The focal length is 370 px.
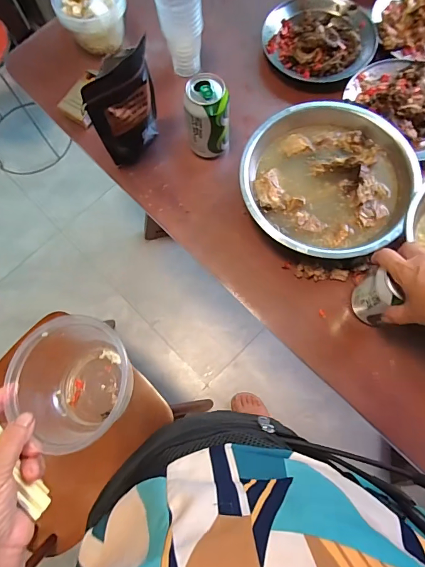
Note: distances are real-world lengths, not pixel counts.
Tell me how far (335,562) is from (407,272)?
29.3 cm

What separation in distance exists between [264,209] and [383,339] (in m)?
0.245

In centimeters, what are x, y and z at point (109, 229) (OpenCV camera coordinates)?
(-38.2, -20.1, 137.5)

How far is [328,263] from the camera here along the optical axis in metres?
0.536

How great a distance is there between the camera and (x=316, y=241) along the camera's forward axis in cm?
52.4

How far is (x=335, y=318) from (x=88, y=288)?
3.433 ft

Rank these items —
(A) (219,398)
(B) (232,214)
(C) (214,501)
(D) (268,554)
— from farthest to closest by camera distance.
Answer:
(A) (219,398)
(B) (232,214)
(C) (214,501)
(D) (268,554)

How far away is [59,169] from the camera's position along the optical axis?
1.416 meters

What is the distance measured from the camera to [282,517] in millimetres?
212

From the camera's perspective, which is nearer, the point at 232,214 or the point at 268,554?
the point at 268,554

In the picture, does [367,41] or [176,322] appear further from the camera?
[176,322]

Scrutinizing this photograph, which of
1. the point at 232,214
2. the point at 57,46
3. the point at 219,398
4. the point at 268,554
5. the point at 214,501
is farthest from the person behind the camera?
the point at 219,398

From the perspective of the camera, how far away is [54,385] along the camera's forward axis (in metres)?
0.381

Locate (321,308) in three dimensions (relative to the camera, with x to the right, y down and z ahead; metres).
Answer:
(0.156, 0.035, 0.529)

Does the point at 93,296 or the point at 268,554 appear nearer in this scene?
the point at 268,554

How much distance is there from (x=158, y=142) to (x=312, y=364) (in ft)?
1.457

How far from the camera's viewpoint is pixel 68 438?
36.1 centimetres

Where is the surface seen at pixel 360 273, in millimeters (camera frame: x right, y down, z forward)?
(212, -15, 534)

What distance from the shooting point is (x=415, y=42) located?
2.108ft

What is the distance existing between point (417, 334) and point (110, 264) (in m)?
1.100

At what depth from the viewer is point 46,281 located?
1.344 meters

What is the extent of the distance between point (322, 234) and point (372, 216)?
3.03 inches

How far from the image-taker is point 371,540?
0.204 metres
